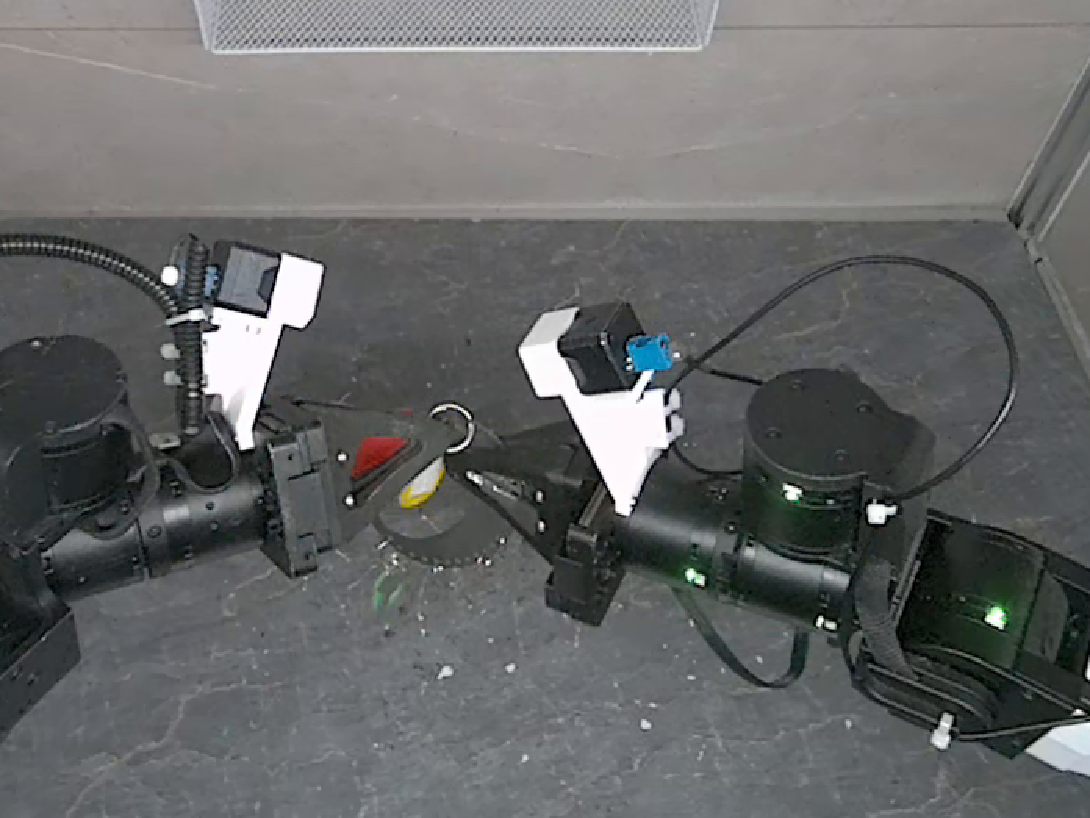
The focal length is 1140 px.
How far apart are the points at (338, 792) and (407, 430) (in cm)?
43.2
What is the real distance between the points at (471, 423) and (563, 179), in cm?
70.7
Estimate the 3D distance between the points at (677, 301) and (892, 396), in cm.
22.3
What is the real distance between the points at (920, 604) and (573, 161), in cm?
80.7
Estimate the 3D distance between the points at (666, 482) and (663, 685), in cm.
44.5
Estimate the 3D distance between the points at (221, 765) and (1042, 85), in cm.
99.4
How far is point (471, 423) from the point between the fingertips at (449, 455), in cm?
3.1
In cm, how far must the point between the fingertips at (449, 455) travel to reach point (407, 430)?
4.6
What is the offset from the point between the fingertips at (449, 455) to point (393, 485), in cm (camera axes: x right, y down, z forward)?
-2.8, 1.0, -3.9
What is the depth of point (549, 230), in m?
1.220
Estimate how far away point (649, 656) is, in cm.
92.6
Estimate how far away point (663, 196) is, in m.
1.266
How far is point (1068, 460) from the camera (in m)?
1.048
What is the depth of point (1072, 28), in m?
1.096
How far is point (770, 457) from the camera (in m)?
0.441
